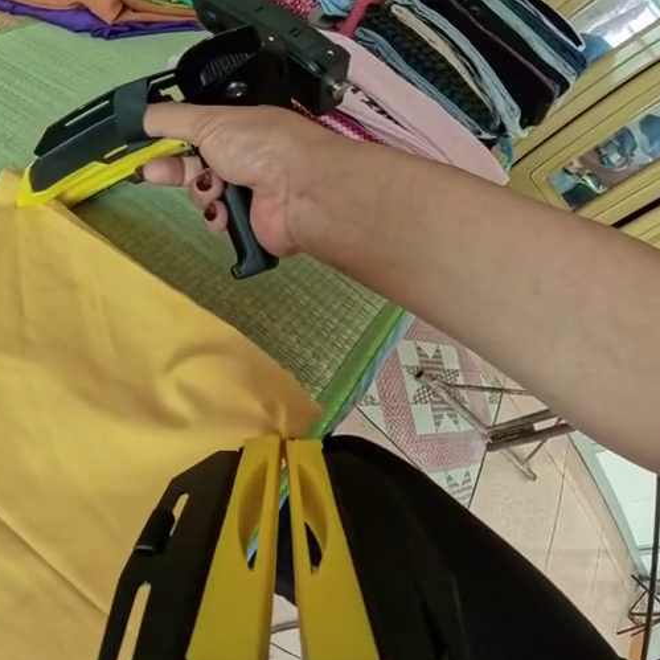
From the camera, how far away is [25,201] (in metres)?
0.194

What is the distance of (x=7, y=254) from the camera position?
0.588ft

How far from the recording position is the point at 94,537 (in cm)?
13.2

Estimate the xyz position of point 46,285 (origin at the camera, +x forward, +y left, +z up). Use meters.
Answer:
(0.180, 0.158, 0.038)

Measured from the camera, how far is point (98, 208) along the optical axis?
24.5 centimetres

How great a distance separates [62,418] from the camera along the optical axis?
150 millimetres

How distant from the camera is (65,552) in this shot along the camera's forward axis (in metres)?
0.121

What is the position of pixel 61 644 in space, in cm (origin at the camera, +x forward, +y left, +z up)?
(9.7, 12.4, -13.4)

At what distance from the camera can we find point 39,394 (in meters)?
0.150

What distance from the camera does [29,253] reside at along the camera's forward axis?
0.185 m

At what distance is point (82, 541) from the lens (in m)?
0.128

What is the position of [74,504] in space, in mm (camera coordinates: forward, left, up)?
(136, 122, -75)
